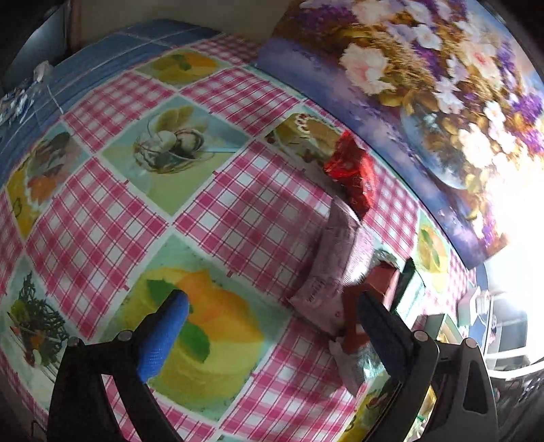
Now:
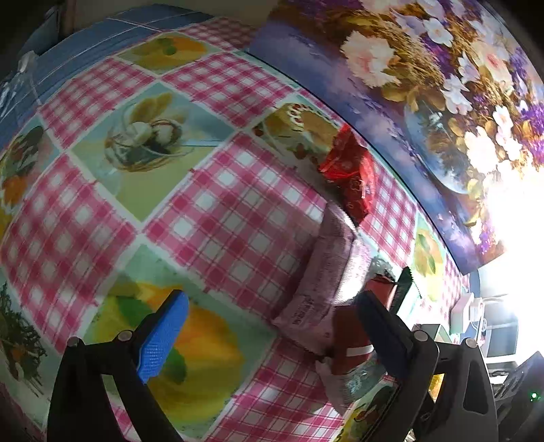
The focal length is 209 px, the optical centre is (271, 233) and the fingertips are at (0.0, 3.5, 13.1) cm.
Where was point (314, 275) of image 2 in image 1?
[324, 258]
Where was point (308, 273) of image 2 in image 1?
[318, 258]
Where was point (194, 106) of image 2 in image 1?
[213, 117]
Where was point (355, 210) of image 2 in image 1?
[358, 205]
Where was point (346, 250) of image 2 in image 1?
[351, 237]
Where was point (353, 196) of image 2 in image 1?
[356, 193]
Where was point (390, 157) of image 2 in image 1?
[390, 159]
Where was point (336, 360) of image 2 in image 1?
[347, 339]
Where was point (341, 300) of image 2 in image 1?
[349, 280]
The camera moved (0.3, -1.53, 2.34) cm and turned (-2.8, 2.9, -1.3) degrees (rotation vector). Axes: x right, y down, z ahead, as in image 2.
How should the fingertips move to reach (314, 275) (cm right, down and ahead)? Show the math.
Same point in image 1: (324, 258)
Lens distortion: small
Without the rotation = (324, 258) rotated by (2.8, -2.9, 1.3) degrees = (312, 249)
Parallax in y = 249 − 275 = -26 px
Pixels from centre = 249 − 233 = 16 px
Depth = (focal length × move down − pixels from centre × move ahead) ÷ parallax = (209 × (-1.53) − 16 × 2.34) ÷ (-26) = (-319.77 − 37.44) ÷ (-26) = -357.21 ÷ (-26) = 13.7 cm
Right of the camera = (x − centre x) × depth ÷ focal length = (314 − 271) × 13.7 ÷ 209 = 2.8 cm
Down from the camera = (y − centre y) × depth ÷ focal length = (275 − 233) × 13.7 ÷ 209 = 2.8 cm
From the fingertips = (right, down, depth) − fingertips = (2.8, 2.8, 13.7) − (0.0, 3.5, 13.1) = (2.8, -0.7, 0.6) cm
Is that point where the fingertips would close? maybe
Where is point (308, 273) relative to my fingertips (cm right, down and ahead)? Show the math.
Same point in image 1: (318, 258)
Lens distortion: small
Without the rotation = (318, 258) rotated by (2.8, -2.9, 1.3) degrees = (306, 248)
Parallax in y = 248 − 273 = -25 px
Pixels from centre = 248 − 233 = 15 px
Depth = (focal length × move down − pixels from centre × move ahead) ÷ parallax = (209 × (-1.53) − 15 × 2.34) ÷ (-25) = (-319.77 − 35.1) ÷ (-25) = -354.87 ÷ (-25) = 14.2 cm
Right of the camera = (x − centre x) × depth ÷ focal length = (308 − 271) × 14.2 ÷ 209 = 2.5 cm
Down from the camera = (y − centre y) × depth ÷ focal length = (273 − 233) × 14.2 ÷ 209 = 2.7 cm
From the fingertips = (right, down, depth) − fingertips = (2.5, 2.7, 14.2) − (0.0, 3.5, 13.1) = (2.5, -0.8, 1.1) cm
Is that point where the fingertips would close? maybe
